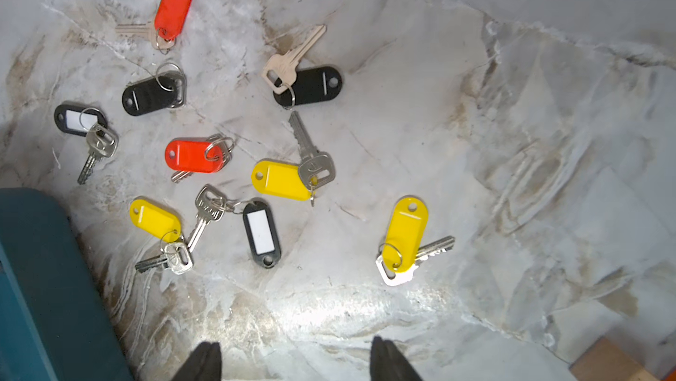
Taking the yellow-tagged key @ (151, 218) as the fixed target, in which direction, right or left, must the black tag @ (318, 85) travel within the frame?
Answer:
left
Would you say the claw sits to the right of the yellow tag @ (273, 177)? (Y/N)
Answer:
Y.
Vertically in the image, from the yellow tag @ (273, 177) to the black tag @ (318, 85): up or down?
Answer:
up
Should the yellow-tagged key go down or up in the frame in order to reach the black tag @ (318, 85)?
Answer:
up
